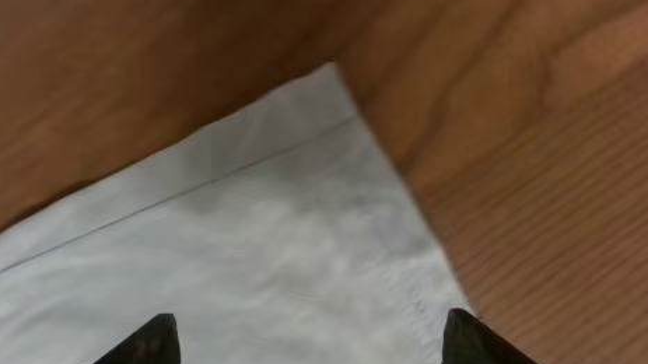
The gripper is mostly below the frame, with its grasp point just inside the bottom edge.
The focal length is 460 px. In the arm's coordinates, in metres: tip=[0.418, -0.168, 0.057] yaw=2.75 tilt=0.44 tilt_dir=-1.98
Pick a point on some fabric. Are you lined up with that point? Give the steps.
Fabric: at (254, 234)
Going straight down, the gripper lands at: (307, 285)
Gap right in the image ≈ -0.018 m
Gap up in the image ≈ 0.017 m
Image right, in the arm's axes = (cos(yaw), sin(yaw)) = (cos(2.75), sin(2.75)) = (-0.924, 0.382)
Image up, in the arm's axes = (-sin(yaw), cos(yaw)) = (-0.382, -0.924)
Move = gap right * image right + gap up * image up = -0.018 * (-0.924, 0.382) + 0.017 * (-0.382, -0.924) = (0.010, -0.023) m
New position = tip + move = (0.418, -0.168) + (0.010, -0.023) = (0.428, -0.191) m
Distance to move = sqrt(0.010^2 + (-0.023)^2) = 0.025 m
Lined up (within 0.02 m)? 0.025 >= 0.02, so no
